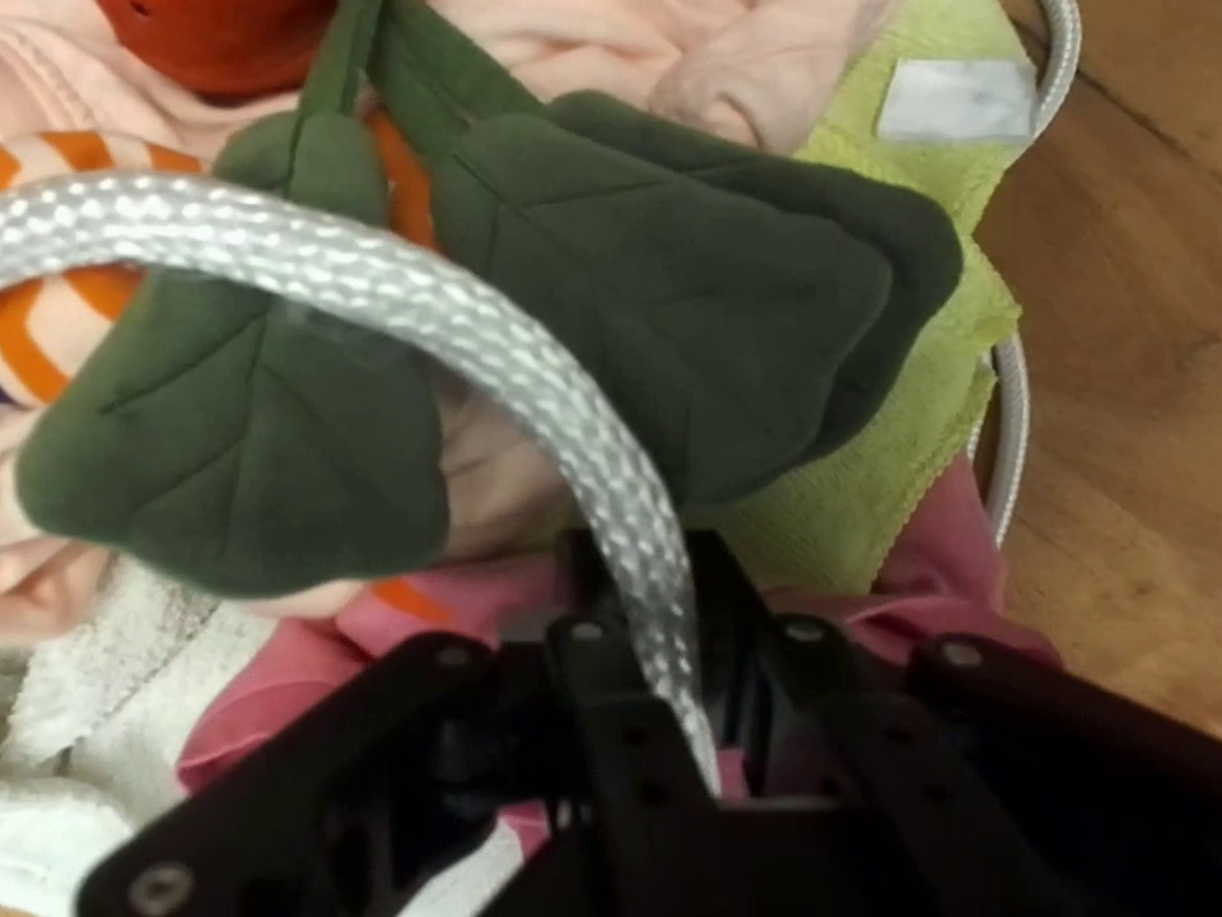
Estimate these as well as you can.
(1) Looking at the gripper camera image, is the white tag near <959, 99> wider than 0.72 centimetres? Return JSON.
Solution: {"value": true}
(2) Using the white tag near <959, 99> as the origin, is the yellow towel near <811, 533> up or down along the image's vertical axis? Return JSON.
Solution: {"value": "down"}
